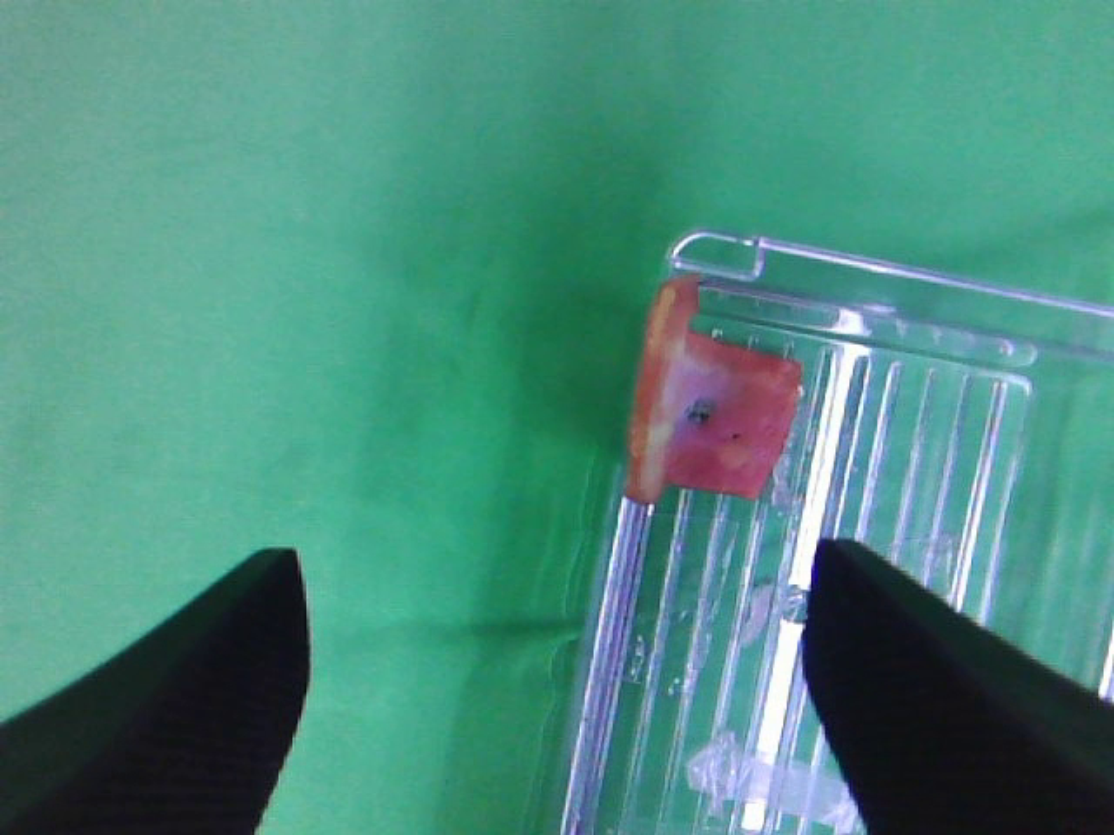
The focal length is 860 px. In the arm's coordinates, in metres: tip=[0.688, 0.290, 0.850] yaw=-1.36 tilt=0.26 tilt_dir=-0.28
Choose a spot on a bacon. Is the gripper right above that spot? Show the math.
Bacon: at (714, 428)
Spot straight below the gripper: (489, 434)
Gap right in the picture ~ 0.064 m
Gap up in the picture ~ 0.003 m
Picture right, in the arm's axes = (cos(yaw), sin(yaw)) = (cos(-1.36), sin(-1.36)) = (0.209, -0.978)
Picture up, in the arm's axes = (-sin(yaw), cos(yaw)) = (0.978, 0.209)
Move = gap right * picture right + gap up * picture up = 0.064 * (0.209, -0.978) + 0.003 * (0.978, 0.209) = (0.016, -0.062) m
New position = tip + move = (0.688, 0.290) + (0.016, -0.062) = (0.704, 0.228) m
Length of the move = sqrt(0.016**2 + (-0.062)**2) = 0.064 m
Lined up (within 0.02 m)? 0.064 >= 0.02, so no
